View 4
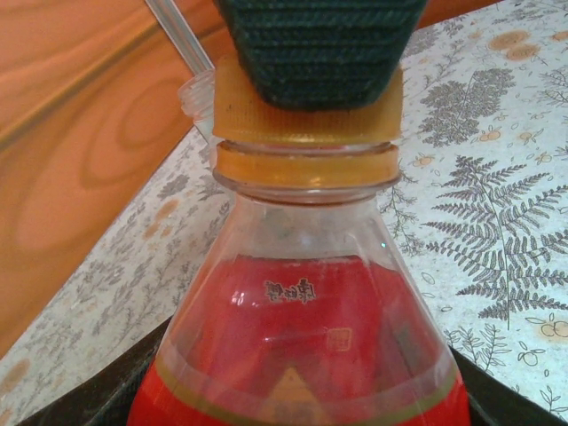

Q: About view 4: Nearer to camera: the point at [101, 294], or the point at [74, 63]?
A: point at [101, 294]
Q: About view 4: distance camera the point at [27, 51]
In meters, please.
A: 0.519
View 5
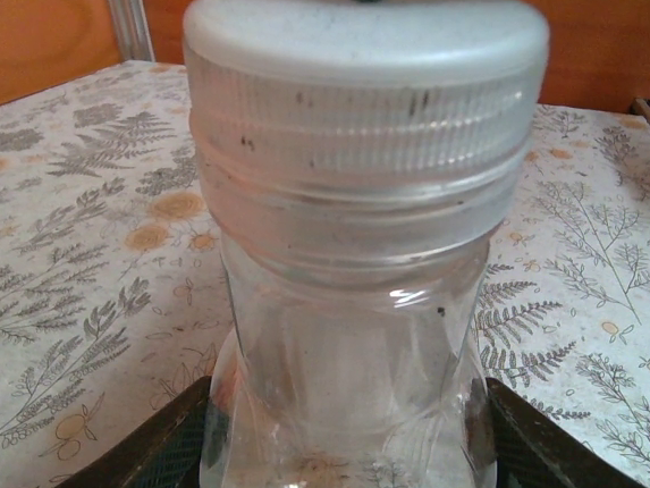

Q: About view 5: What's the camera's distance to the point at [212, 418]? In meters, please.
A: 0.087
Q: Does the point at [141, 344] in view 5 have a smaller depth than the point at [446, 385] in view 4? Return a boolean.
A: false
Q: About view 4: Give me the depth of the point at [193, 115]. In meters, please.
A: 0.266
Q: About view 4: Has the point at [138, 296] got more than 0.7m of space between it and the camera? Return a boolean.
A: false
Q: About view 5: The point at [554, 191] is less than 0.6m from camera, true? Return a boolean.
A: true
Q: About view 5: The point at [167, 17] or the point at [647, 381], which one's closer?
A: point at [647, 381]
